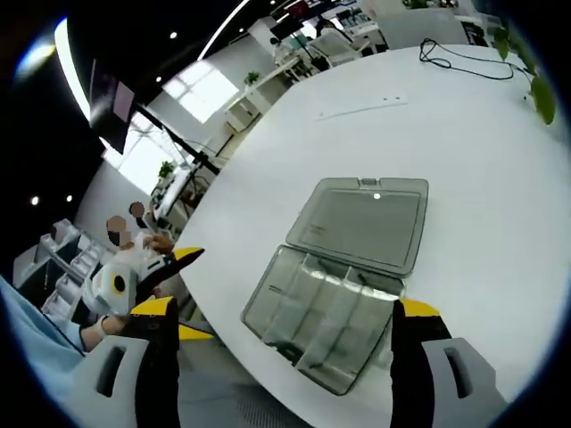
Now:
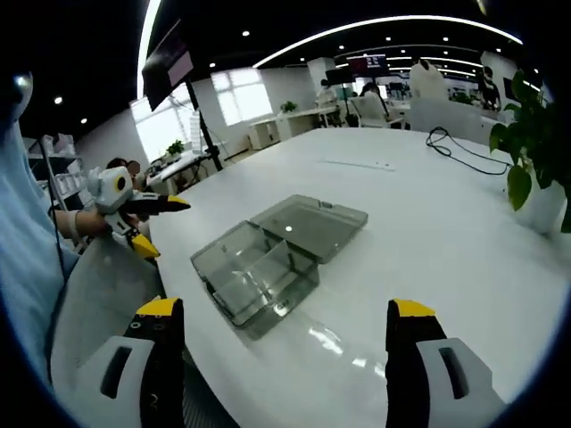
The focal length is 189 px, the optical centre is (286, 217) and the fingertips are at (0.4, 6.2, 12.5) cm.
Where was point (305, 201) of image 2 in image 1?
[339, 185]
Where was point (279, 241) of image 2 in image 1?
[344, 267]
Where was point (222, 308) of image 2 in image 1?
[314, 379]
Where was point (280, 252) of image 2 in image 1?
[348, 278]
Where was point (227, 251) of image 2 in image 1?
[279, 290]
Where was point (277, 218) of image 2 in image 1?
[316, 222]
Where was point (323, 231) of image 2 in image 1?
[380, 219]
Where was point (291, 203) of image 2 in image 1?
[322, 192]
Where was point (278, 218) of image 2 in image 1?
[317, 221]
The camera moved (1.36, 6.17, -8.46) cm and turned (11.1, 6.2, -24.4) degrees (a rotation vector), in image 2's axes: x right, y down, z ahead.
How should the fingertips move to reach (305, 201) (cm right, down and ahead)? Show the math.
Same point in image 1: (339, 185)
Lens distortion: small
Without the rotation = (339, 185) rotated by (-11.1, -6.2, 24.4) degrees = (318, 241)
Disparity in y = 241 - 201 = 40 px
Pixels from centre = 241 - 217 = 24 px
Depth = (focal length × move down - pixels from centre × move ahead) / disparity = (189 × 6.17 - 24 × (-8.46)) / 40 = (1166.13 - (-203.04)) / 40 = 1369.17 / 40 = 34.2 cm
Right of the camera = (x - centre x) × depth / focal length = (305 - 286) × 34.2 / 189 = 3.4 cm
Down from the camera = (y - centre y) × depth / focal length = (201 - 217) × 34.2 / 189 = -2.9 cm
Offset = (right, down, depth) - fingertips = (3.4, -2.9, 34.2) - (0.4, 6.2, 12.5) = (3.0, -9.1, 21.7) cm
Is that point where the fingertips would close? no
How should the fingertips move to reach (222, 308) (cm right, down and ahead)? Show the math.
Same point in image 1: (314, 379)
Lens distortion: too large to triangulate
Depth ≈ 17.7 cm
Right of the camera ≈ -6.8 cm
Down from the camera ≈ 9.7 cm
Offset = (right, down, depth) - fingertips = (-6.8, 9.7, 17.7) - (0.4, 6.2, 12.5) = (-7.2, 3.5, 5.2) cm
Is that point where the fingertips would close? no
